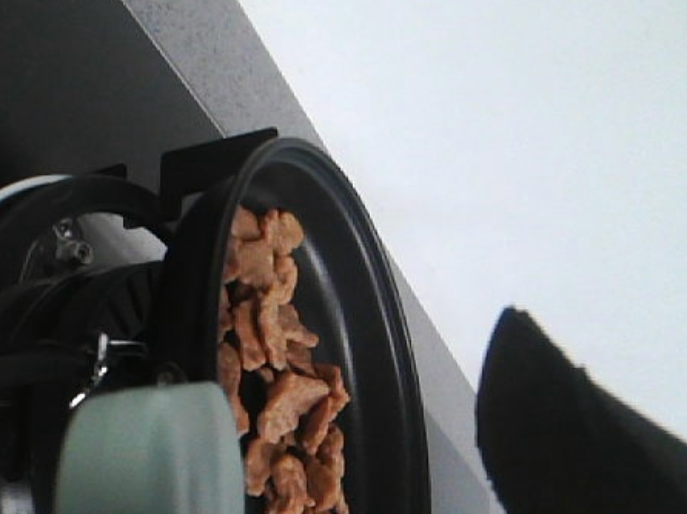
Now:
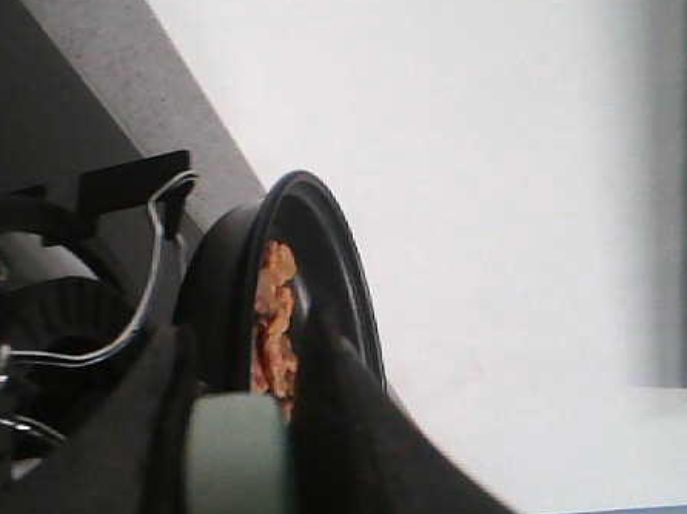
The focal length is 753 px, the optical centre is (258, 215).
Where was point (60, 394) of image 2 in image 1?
hidden
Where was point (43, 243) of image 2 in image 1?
[127, 225]
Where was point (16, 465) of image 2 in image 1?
hidden
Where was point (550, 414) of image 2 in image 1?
hidden
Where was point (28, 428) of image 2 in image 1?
hidden
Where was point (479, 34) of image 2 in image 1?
[579, 4]
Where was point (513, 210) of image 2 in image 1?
[606, 195]
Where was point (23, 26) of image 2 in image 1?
out of view
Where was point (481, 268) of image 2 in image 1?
[567, 257]
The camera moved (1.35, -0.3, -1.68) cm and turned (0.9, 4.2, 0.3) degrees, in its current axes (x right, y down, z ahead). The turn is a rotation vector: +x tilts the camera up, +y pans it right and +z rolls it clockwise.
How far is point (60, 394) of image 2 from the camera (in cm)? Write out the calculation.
Same point in image 1: hidden, so can't triangulate
Depth by eye ≈ 23.0 cm
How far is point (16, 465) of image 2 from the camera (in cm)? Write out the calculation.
Same point in image 1: hidden, so can't triangulate
Depth by eye ≈ 21.7 cm
